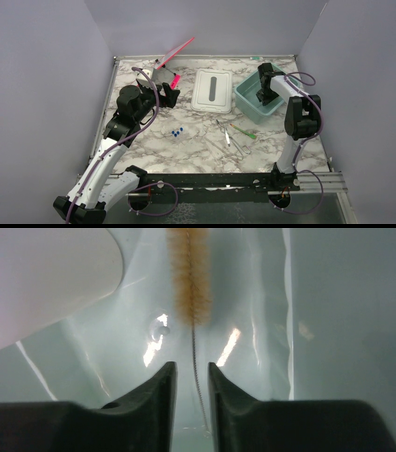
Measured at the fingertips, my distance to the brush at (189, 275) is 6.8 centimetres.
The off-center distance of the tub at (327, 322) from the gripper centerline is 11.2 centimetres right.
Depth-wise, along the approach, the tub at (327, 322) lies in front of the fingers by 3.8 centimetres.
